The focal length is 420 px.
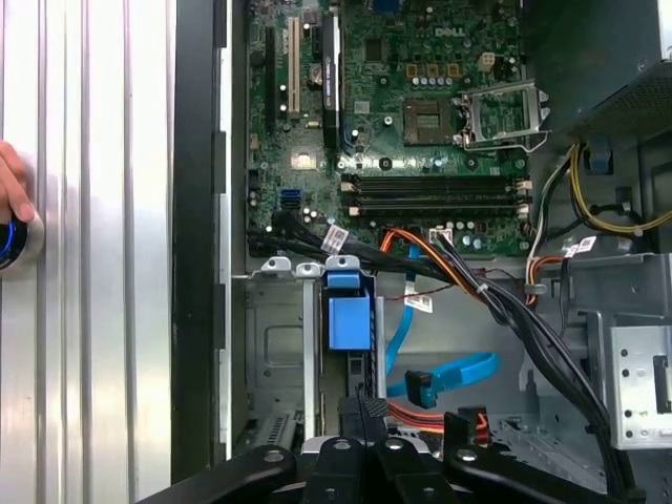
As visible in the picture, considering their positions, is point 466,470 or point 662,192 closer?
point 466,470

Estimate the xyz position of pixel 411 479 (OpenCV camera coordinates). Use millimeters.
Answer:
(18, 52, 97)

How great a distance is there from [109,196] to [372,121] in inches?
9.75

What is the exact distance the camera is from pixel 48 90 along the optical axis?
0.386m

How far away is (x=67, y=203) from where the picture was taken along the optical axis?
0.378 metres

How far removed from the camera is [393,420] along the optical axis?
0.266 metres

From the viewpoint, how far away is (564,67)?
317mm

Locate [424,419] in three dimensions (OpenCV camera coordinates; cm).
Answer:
(5.8, 10.3, 26.3)

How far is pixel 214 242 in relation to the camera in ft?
0.666

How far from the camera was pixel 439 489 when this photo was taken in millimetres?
92

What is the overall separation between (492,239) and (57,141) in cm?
40.5

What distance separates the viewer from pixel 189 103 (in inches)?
8.00

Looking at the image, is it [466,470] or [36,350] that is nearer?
[466,470]

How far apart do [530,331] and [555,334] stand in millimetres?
24

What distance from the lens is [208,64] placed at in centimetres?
20.5

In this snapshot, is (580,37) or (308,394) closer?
(308,394)

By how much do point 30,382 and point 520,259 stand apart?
44.6 cm

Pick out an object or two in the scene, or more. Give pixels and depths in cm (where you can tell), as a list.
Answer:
- grey metal drive cage (275, 348): 36.4 cm
- disk (347, 320): 21.3 cm
- bright blue flat cable (452, 372)
- blue-ringed knob (8, 239)
- green motherboard (420, 105): 36.5 cm
- slatted metal desk (96, 264): 37.4 cm
